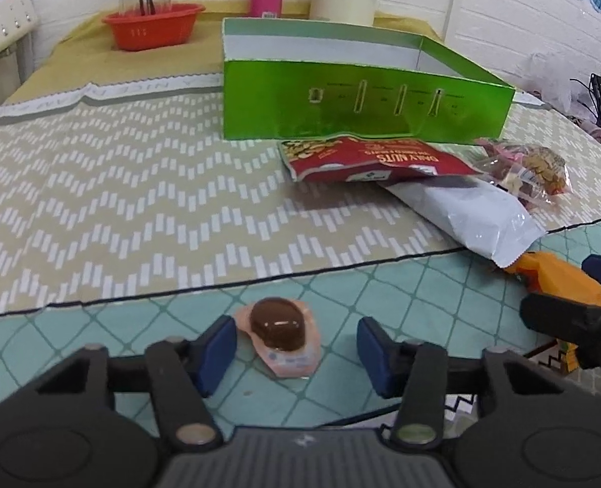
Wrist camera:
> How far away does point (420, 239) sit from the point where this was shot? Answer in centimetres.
22.8 cm
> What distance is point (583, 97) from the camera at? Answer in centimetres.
84.0 cm
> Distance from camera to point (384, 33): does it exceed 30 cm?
yes
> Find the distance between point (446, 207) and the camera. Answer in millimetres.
217 mm
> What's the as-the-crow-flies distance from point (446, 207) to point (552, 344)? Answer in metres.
0.105 m
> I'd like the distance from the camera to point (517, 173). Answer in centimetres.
24.0 cm
